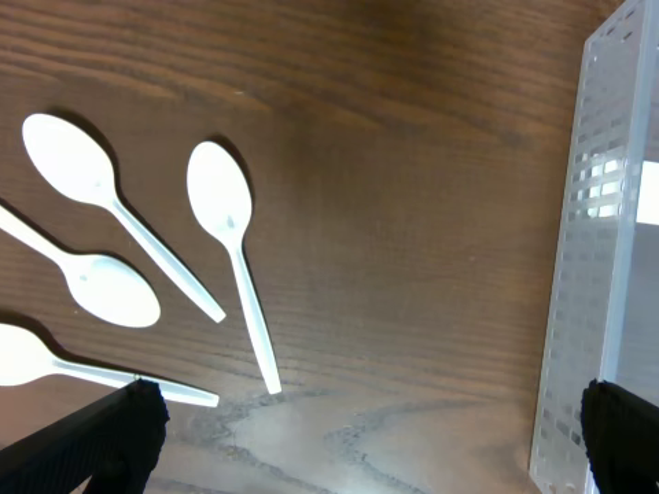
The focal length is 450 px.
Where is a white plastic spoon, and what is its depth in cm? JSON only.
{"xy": [70, 159], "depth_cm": 27.9}
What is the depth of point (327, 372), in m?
0.301
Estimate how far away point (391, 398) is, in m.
0.305
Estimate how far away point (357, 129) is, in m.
0.304
